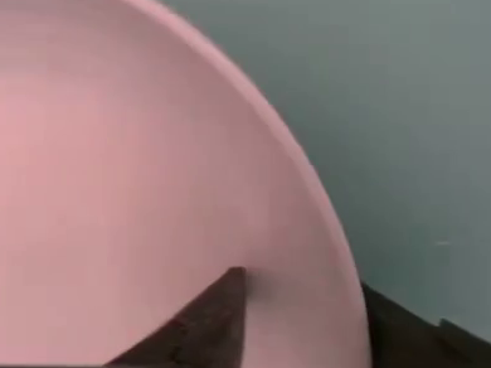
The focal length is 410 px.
**Question:** State whether the pink plate located at column 78, row 170 appears left or right of the gripper.
**Answer:** left

**Question:** Along the approach vector, what's the offset from the TCP to the pink plate located at column 78, row 170?
**Answer:** 0.6 centimetres

